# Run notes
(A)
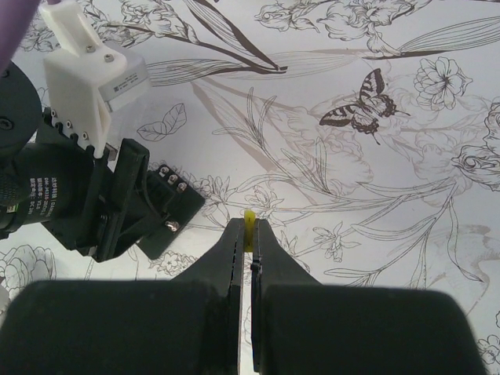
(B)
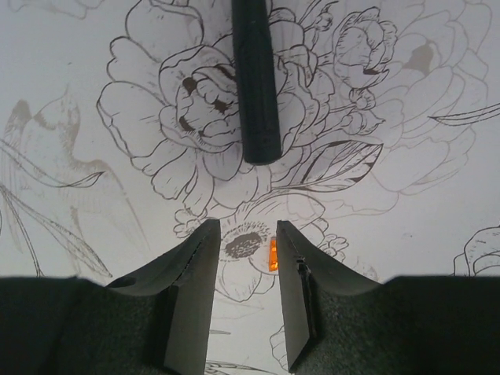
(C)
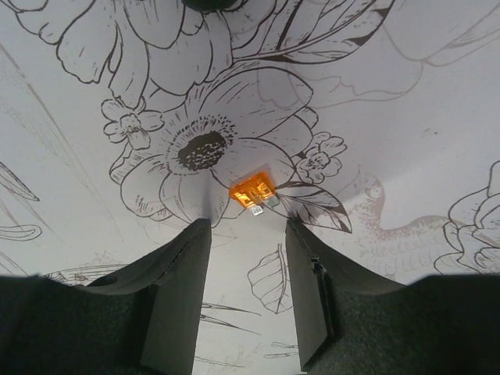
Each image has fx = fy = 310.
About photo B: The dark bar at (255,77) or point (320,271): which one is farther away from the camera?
The dark bar at (255,77).
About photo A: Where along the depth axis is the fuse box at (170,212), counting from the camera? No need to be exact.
13 in.
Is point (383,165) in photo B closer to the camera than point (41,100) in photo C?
No.
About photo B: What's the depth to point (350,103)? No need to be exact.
6 in.
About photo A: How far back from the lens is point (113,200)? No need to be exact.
9 in.
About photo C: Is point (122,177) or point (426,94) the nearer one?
Point (426,94).
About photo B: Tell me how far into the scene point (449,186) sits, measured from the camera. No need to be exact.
6 in.
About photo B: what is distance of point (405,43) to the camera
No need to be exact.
5 in.
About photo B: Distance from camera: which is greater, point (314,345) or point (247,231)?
Point (247,231).
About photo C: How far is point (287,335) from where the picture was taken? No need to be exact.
8 in.
